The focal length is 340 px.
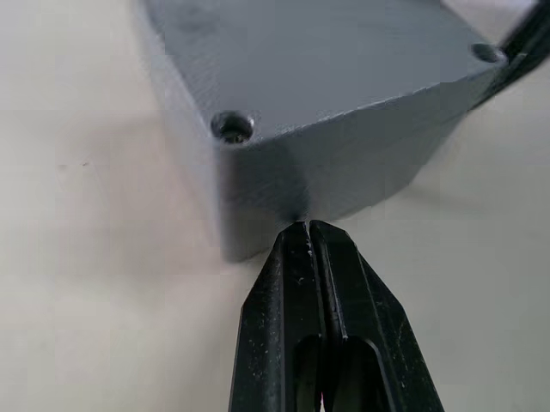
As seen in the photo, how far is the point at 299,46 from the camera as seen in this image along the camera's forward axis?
77 millimetres

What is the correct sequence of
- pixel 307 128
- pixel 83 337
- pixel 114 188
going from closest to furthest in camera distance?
pixel 307 128 < pixel 83 337 < pixel 114 188

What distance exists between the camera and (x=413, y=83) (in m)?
0.074

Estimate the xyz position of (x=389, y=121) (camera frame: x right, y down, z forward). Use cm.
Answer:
(2.5, -1.8, 7.5)

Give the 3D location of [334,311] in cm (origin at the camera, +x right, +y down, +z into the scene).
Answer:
(1.1, 1.9, 6.2)

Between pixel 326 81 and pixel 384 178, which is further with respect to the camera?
pixel 384 178

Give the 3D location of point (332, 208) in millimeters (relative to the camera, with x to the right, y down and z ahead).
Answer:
(16, 1, 99)

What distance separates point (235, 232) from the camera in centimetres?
8.2

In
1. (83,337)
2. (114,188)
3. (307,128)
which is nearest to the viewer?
(307,128)

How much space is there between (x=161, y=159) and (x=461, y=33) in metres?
0.103

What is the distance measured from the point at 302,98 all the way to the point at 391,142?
30mm

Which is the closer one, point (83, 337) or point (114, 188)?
point (83, 337)

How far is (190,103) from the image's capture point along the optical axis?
0.215ft

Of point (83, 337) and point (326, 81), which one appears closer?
point (326, 81)

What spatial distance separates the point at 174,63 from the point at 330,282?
0.056 m

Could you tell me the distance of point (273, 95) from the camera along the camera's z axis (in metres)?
0.065

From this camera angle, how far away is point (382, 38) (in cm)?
8.1

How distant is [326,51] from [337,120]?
0.067 ft

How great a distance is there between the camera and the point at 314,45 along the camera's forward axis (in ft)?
0.251

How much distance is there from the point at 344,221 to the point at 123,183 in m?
0.078

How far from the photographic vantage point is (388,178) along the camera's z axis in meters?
0.105

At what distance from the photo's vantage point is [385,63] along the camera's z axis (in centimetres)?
7.5
